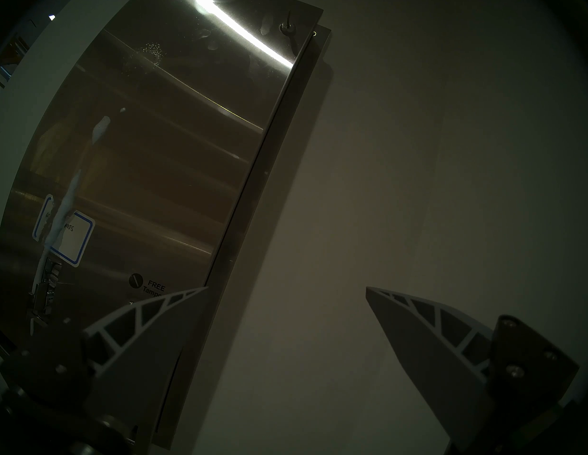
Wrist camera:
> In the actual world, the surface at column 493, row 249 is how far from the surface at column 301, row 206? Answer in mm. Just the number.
328
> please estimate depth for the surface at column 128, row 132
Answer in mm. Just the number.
241
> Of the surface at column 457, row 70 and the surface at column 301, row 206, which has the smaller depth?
surface at column 301, row 206
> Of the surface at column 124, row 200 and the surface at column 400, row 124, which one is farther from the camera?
surface at column 400, row 124
